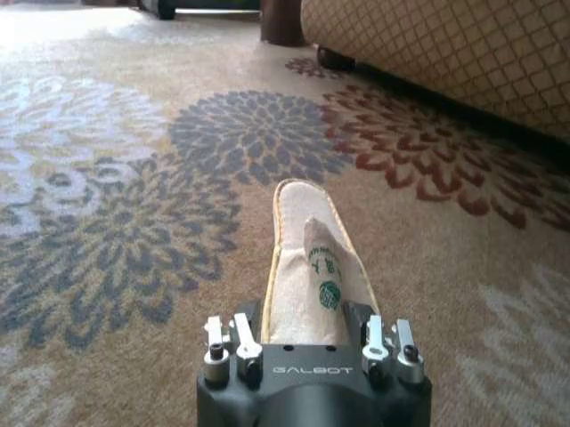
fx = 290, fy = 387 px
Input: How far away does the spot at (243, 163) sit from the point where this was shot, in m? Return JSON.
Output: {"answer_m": 0.460}
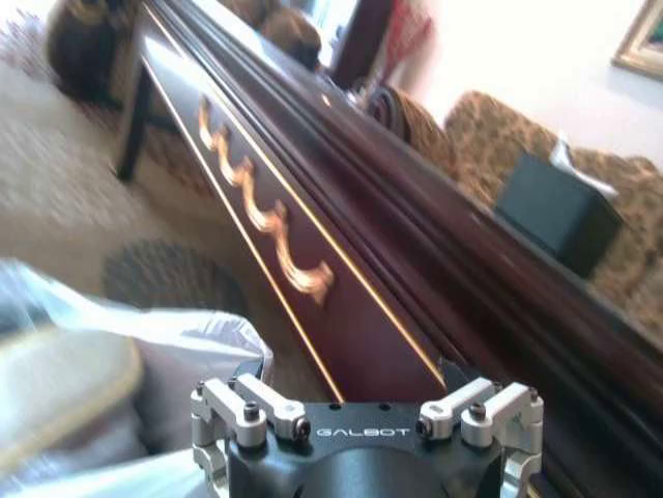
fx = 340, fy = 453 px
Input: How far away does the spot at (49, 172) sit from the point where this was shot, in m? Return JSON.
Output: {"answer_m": 0.923}
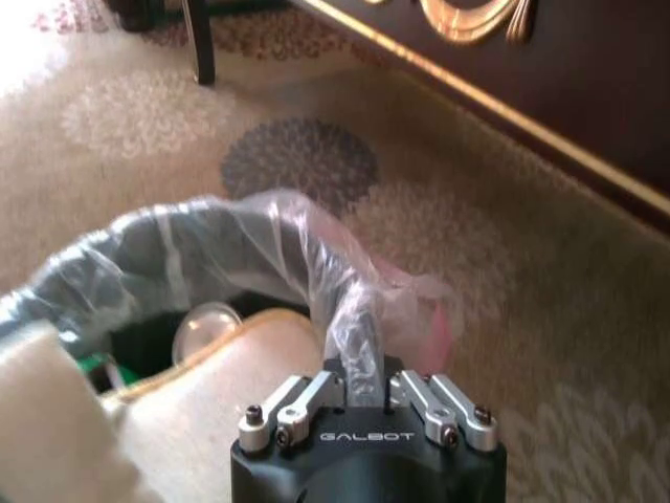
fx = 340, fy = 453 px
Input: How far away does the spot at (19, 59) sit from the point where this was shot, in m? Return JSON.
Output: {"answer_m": 1.061}
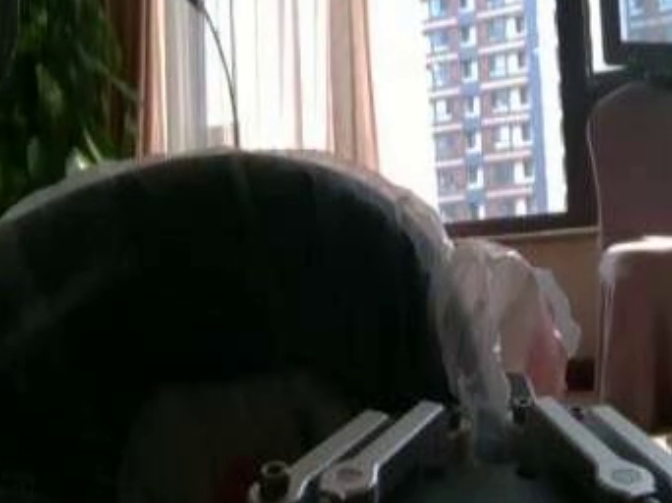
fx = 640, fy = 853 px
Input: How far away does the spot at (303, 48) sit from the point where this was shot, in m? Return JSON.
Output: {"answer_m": 2.929}
